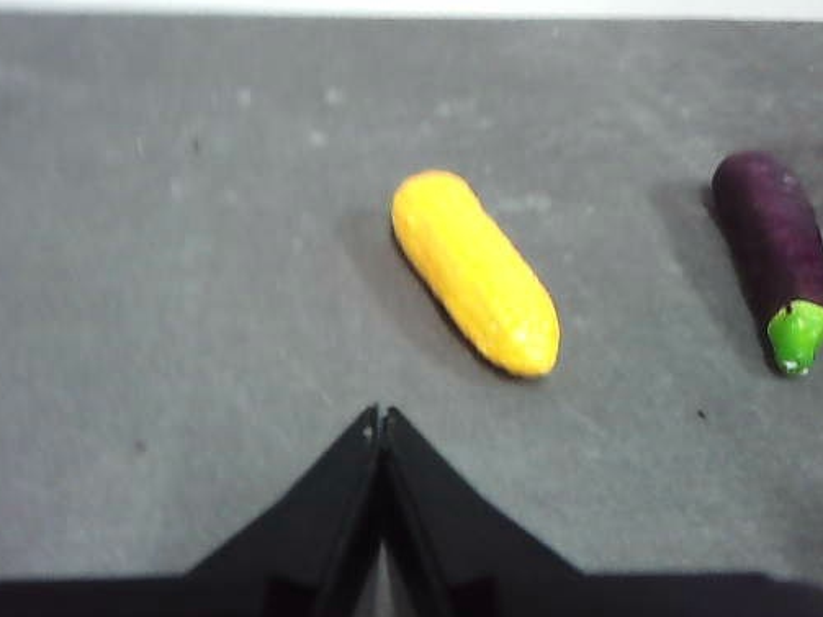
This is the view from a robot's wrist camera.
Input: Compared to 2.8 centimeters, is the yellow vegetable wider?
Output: Yep
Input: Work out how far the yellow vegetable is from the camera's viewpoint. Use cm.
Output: 31.7 centimeters
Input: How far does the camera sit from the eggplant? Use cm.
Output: 35.0 centimeters
